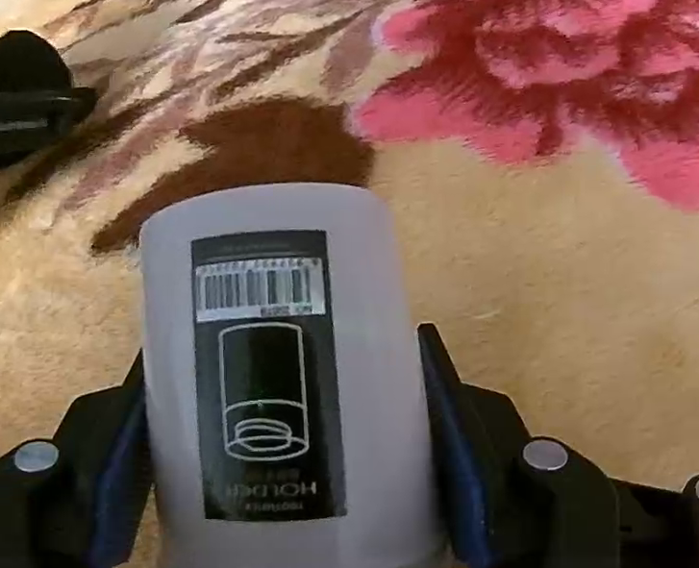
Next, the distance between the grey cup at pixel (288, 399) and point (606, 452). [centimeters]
7.0 centimetres
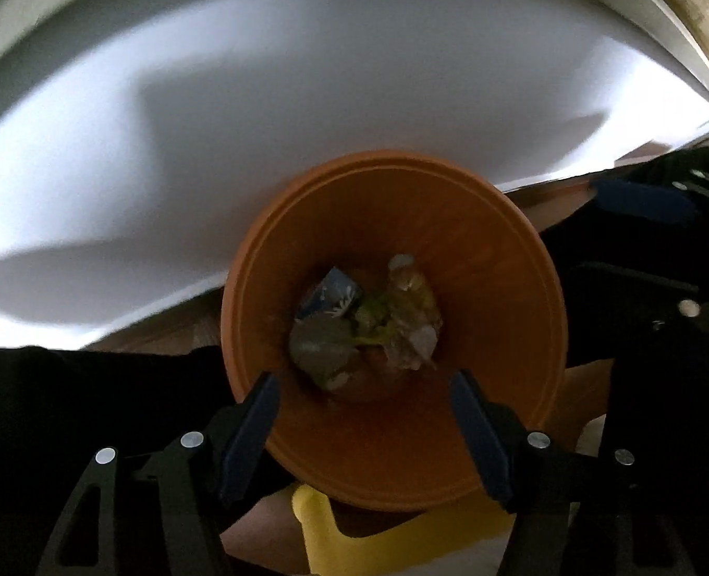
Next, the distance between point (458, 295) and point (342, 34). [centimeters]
27.7 centimetres
